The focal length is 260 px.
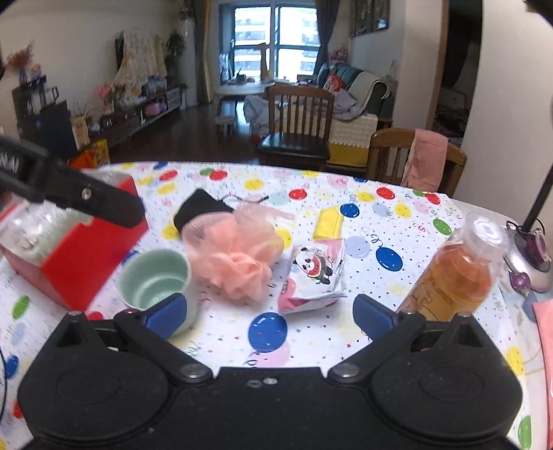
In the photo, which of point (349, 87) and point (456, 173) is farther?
point (349, 87)

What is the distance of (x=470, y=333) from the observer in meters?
0.074

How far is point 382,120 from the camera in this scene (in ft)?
5.291

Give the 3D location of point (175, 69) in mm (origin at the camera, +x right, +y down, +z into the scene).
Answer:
(-1613, -2803, 3448)

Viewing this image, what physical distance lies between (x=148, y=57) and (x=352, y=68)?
2804 mm

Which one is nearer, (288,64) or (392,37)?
(392,37)

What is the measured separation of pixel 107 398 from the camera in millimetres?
42

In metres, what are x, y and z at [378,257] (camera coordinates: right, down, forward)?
(0.163, 0.032, 0.369)

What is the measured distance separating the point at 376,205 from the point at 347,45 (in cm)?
424.7

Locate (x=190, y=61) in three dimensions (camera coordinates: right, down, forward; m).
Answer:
(-1.409, -3.048, 3.600)

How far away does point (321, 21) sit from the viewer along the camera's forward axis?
3.124 m

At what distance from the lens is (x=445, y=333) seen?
0.074m

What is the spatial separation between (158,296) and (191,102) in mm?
4695

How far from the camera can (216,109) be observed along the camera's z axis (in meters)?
3.833

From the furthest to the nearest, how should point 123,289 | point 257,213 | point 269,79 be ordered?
1. point 269,79
2. point 257,213
3. point 123,289

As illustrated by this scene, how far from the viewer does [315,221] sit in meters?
0.434

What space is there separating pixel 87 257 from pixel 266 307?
245 millimetres

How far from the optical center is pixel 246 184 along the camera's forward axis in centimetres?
52.4

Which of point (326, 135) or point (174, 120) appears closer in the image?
point (326, 135)

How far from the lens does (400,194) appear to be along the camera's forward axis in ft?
1.666

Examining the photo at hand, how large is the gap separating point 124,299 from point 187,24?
4.816m

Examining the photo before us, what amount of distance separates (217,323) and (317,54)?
4.773 metres

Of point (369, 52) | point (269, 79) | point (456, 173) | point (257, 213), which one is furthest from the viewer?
point (269, 79)
